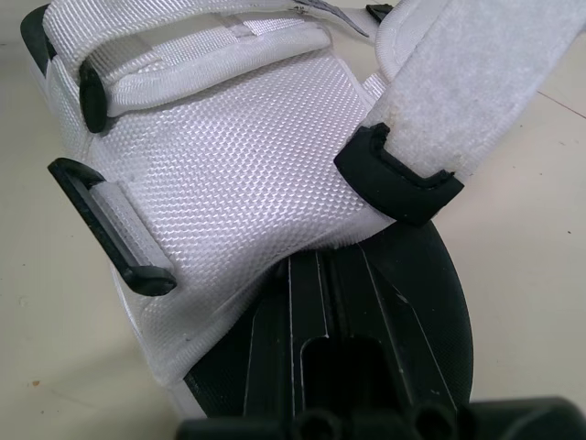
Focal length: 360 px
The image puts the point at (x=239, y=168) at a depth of 8.4 cm.
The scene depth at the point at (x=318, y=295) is 6.5 cm.
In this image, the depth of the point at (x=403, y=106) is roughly 6.9 cm.
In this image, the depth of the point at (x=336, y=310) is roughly 6.4 cm.
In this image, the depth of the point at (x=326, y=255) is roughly 7.3 cm.
